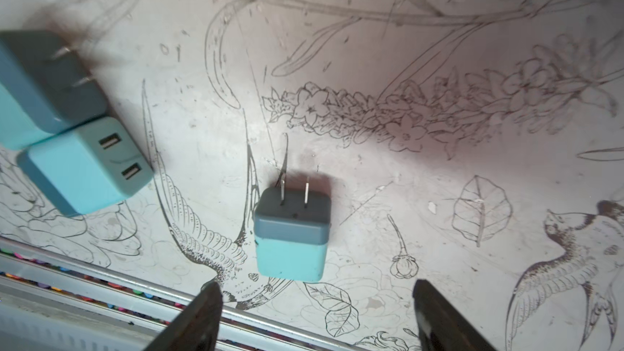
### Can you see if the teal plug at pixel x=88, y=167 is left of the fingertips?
Yes.

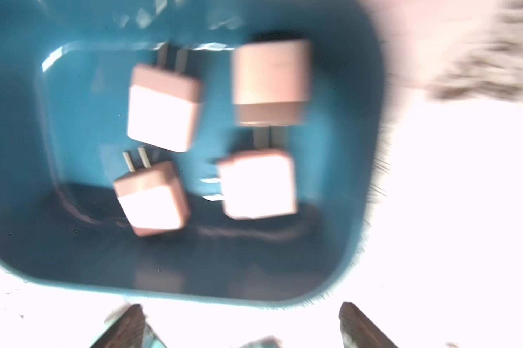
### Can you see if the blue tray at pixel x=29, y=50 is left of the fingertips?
Yes.

